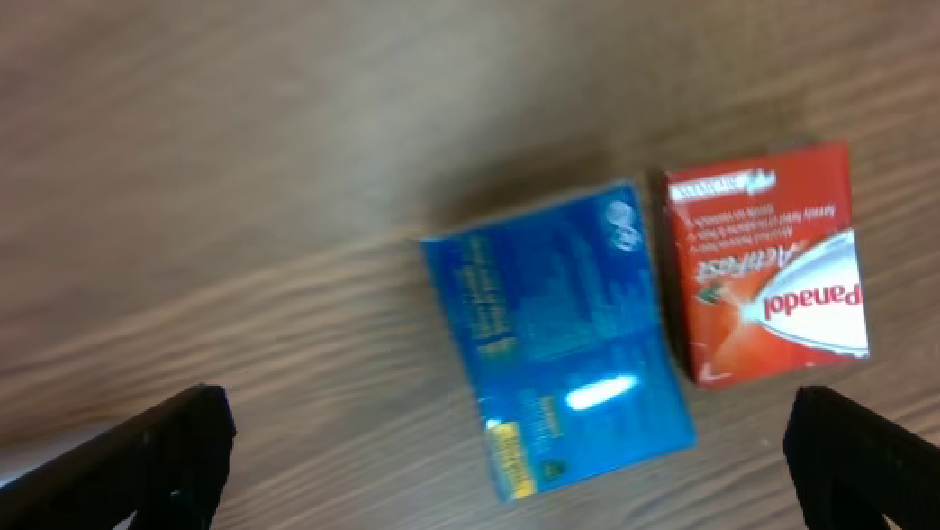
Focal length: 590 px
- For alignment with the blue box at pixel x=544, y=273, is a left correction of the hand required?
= no
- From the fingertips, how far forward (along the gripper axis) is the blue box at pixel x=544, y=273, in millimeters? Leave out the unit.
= 113
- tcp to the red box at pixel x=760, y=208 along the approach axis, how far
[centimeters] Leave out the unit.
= 12.4
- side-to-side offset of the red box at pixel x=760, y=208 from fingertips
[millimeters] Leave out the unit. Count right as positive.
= +95
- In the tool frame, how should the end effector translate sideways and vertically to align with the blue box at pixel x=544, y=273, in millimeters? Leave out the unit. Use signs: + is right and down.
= (+15, +40)
